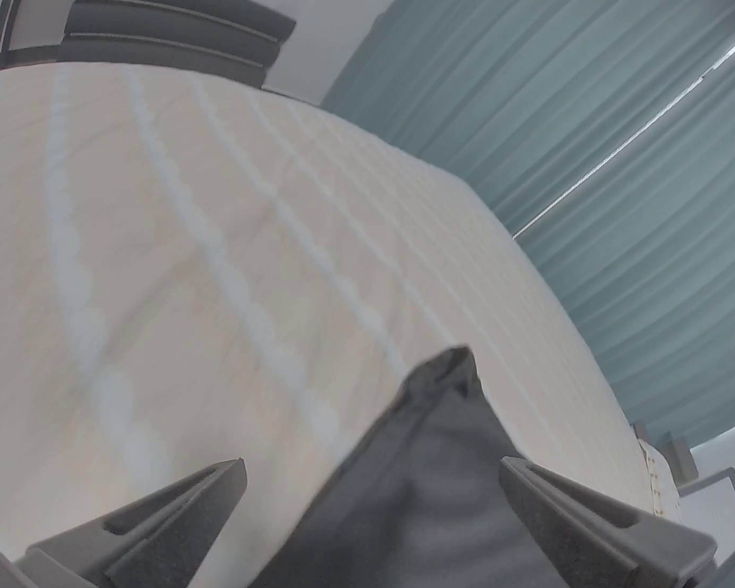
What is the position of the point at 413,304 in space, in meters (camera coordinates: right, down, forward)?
(0.041, 0.009, 0.247)

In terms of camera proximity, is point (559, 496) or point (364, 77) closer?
point (559, 496)

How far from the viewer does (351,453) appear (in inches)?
4.96

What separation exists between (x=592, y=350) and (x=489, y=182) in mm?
1047

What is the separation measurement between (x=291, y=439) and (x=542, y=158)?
5.175 feet

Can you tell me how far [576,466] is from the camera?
10.83 inches

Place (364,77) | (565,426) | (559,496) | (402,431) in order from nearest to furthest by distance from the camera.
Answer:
(559,496) → (402,431) → (565,426) → (364,77)

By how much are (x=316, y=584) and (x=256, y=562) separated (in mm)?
26

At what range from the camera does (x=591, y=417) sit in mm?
449

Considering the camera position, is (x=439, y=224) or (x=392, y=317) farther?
(x=439, y=224)

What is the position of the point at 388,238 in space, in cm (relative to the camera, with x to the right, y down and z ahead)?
(2.3, -6.0, 30.1)

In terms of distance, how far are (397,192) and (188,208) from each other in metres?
0.335

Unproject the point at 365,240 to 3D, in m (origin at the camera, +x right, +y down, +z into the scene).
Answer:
(-0.002, -0.051, 0.267)

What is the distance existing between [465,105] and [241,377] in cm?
172.9

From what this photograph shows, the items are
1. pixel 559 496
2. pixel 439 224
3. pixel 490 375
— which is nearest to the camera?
pixel 559 496

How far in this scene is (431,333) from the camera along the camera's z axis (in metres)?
0.238

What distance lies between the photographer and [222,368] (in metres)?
0.116

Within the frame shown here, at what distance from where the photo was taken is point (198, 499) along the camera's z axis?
5.7 centimetres

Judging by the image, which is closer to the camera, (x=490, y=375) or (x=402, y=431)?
(x=402, y=431)

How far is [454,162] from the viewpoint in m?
1.444

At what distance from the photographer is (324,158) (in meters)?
0.342

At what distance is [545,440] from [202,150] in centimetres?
45.8

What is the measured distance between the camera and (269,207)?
0.685ft
